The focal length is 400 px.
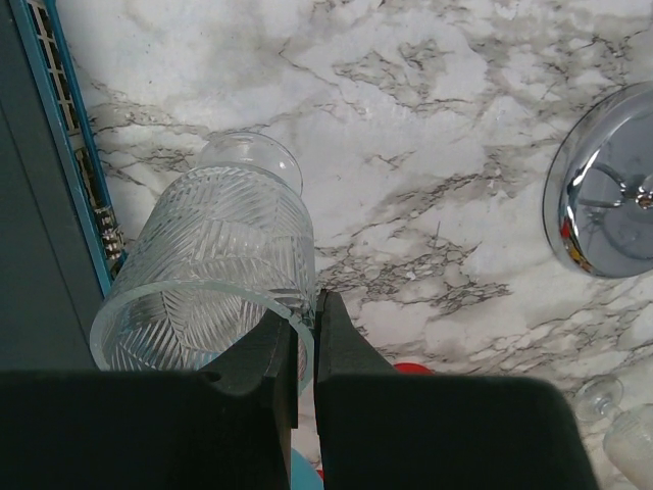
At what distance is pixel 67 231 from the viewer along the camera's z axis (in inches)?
7.80

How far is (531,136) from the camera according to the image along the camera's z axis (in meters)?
0.28

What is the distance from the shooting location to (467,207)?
28.7 centimetres

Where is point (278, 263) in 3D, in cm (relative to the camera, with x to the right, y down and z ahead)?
(-1.6, 0.4, 12.1)

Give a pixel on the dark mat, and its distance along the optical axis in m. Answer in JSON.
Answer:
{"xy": [32, 214], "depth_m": 0.192}

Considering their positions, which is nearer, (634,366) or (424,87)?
(424,87)

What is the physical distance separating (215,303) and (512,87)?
0.23m

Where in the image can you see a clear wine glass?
[219, 260]

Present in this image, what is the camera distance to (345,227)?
27.4 cm

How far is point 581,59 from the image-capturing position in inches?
10.39

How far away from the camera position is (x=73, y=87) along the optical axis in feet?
0.68

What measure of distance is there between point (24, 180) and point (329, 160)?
16.1cm

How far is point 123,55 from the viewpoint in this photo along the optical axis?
8.38 inches

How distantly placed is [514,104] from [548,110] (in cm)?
2.7

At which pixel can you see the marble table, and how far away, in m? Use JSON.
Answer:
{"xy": [428, 123], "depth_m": 0.259}

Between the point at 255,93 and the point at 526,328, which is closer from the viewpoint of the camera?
the point at 255,93

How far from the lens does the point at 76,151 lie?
0.19 meters

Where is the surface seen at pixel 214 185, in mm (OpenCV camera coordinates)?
(-41, -23, 141)

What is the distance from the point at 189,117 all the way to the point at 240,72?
39 mm

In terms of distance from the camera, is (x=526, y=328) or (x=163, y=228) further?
(x=526, y=328)
